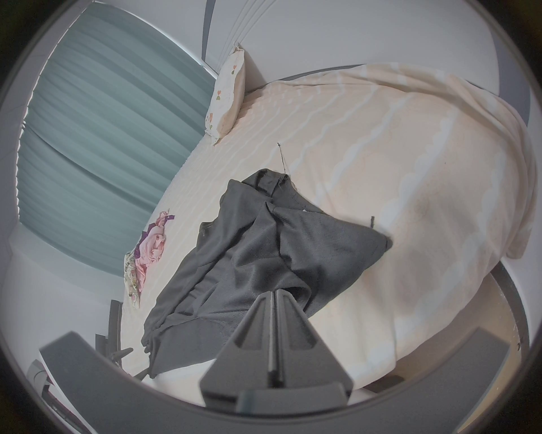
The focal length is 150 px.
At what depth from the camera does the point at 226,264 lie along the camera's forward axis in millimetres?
212

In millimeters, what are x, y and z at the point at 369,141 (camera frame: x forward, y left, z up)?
(149, -124, 95)

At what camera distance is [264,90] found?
0.530 metres

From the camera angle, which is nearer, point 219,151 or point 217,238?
point 217,238

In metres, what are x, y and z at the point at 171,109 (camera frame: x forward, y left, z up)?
(1.035, 0.948, 1.035)

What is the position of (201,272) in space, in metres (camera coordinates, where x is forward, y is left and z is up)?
(0.230, 0.119, -0.096)

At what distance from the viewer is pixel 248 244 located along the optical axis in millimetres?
154

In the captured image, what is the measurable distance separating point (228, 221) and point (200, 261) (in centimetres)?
9.2

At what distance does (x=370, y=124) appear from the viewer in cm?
15.8

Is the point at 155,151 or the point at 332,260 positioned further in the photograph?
the point at 155,151

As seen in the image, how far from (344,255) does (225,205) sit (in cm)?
19.6

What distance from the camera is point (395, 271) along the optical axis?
0.089m

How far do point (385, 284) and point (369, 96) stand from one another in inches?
11.65

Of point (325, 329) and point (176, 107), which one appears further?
point (176, 107)

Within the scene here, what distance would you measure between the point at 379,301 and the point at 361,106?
0.920ft

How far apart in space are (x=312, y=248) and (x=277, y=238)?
4.3 centimetres

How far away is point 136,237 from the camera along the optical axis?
1548mm

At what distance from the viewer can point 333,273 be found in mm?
103

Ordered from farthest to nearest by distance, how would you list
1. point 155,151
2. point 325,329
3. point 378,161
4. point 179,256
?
point 155,151
point 179,256
point 378,161
point 325,329

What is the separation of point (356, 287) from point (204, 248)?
225 millimetres

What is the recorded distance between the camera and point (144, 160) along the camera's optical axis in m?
1.179

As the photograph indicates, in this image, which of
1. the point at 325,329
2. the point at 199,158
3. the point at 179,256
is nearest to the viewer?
the point at 325,329

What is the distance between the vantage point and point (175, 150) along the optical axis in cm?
128.3
